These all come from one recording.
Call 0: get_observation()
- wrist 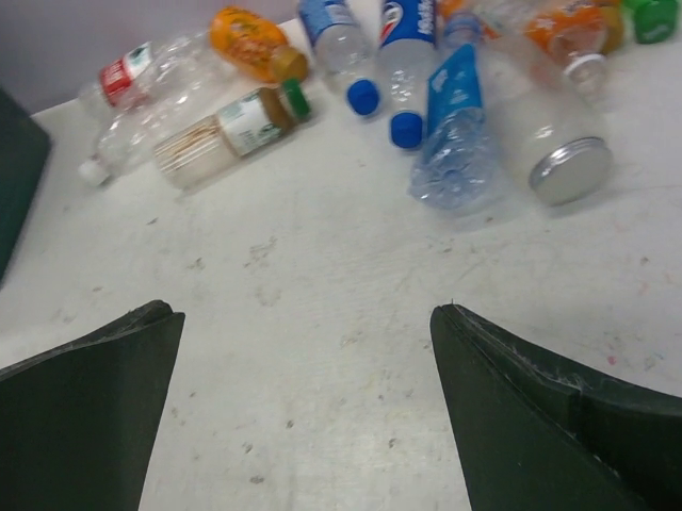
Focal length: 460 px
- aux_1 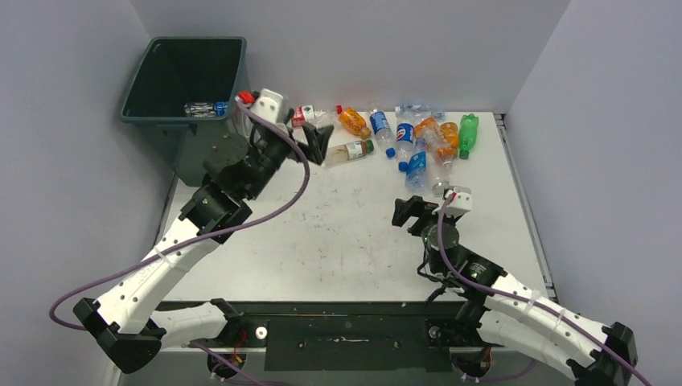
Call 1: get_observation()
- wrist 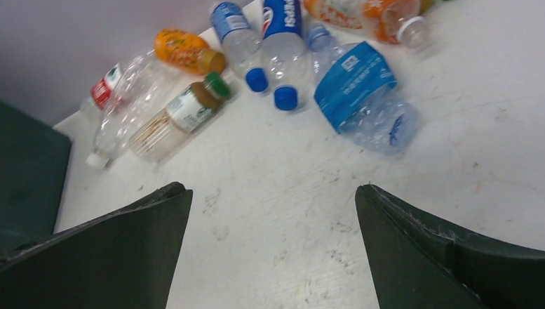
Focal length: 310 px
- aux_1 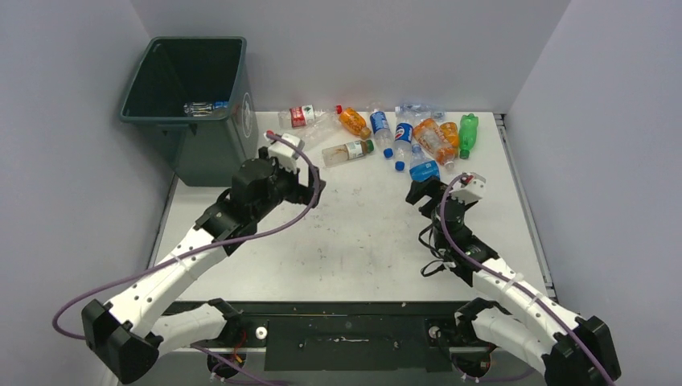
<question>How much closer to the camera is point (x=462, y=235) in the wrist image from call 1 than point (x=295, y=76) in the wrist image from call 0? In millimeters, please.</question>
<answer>426 mm</answer>
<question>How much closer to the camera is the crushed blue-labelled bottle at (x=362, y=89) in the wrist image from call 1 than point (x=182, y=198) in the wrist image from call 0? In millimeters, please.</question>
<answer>184 mm</answer>
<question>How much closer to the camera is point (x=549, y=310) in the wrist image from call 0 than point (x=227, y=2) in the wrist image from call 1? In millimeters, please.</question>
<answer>160 mm</answer>
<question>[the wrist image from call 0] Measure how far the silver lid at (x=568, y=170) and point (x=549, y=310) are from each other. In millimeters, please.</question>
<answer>96 mm</answer>
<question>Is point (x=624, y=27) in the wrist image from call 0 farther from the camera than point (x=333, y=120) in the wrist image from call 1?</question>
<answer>yes</answer>
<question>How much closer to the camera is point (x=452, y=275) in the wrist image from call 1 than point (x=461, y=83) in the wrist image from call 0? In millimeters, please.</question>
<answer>274 mm</answer>
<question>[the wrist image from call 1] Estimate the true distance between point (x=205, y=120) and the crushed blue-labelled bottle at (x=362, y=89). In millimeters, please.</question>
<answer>255 mm</answer>
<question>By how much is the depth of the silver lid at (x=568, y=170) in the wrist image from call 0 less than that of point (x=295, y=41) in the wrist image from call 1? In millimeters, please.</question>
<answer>69 mm</answer>
